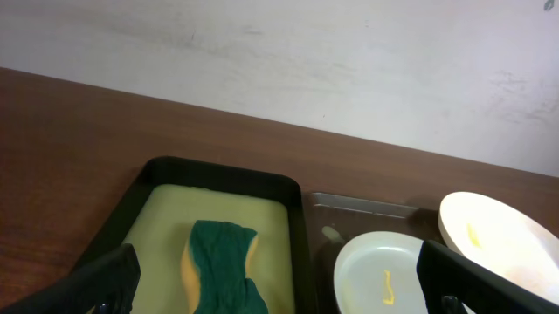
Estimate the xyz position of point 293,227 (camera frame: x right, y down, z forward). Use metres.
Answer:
(0.017, 0.083, 0.340)

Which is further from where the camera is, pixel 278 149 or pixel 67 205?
pixel 278 149

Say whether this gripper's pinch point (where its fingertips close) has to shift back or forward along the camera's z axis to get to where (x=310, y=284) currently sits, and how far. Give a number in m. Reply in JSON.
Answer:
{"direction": "forward", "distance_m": 0.161}

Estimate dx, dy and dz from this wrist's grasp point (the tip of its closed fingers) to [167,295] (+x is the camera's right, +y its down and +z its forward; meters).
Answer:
(-0.097, 0.086, 0.149)

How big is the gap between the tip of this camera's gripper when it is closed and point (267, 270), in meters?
0.211

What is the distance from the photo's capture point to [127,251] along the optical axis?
0.292 ft

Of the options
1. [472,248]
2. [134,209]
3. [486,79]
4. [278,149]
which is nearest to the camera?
[134,209]

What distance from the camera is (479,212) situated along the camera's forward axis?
17.06 inches

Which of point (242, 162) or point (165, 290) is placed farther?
point (242, 162)

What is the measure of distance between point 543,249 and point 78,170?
64.6 centimetres

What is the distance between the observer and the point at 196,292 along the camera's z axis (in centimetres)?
22.9

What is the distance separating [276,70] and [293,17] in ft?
0.338

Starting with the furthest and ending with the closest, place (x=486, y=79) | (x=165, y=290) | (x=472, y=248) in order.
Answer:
1. (x=486, y=79)
2. (x=472, y=248)
3. (x=165, y=290)

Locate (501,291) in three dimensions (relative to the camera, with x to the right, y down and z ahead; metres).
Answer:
(0.050, 0.030, 0.063)

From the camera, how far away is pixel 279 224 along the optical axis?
35.1 centimetres

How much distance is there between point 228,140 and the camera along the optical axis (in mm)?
512

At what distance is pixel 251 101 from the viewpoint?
0.610 metres

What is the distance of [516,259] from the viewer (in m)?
0.381

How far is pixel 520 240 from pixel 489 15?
41.0 centimetres

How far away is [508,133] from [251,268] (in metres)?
0.700

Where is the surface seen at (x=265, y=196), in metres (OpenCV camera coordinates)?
(-0.020, 0.053, 0.383)

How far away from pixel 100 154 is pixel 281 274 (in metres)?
0.302

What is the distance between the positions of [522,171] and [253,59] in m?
0.721

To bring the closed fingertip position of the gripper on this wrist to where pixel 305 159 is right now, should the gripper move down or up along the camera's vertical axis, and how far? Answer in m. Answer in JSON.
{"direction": "up", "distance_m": 0.031}

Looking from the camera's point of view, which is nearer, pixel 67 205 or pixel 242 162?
pixel 67 205

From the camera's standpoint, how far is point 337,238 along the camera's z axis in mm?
352

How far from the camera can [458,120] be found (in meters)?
0.642
